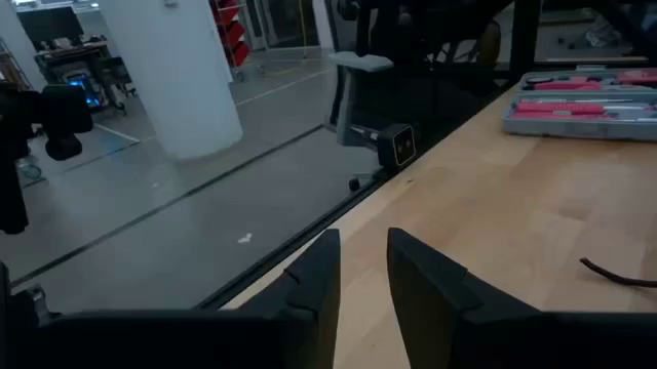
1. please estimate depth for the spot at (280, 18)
The spot at (280, 18) is at a depth of 4.3 m.
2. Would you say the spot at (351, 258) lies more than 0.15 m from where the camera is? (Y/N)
Y
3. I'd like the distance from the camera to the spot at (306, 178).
The depth at the spot at (306, 178) is 2.1 m.
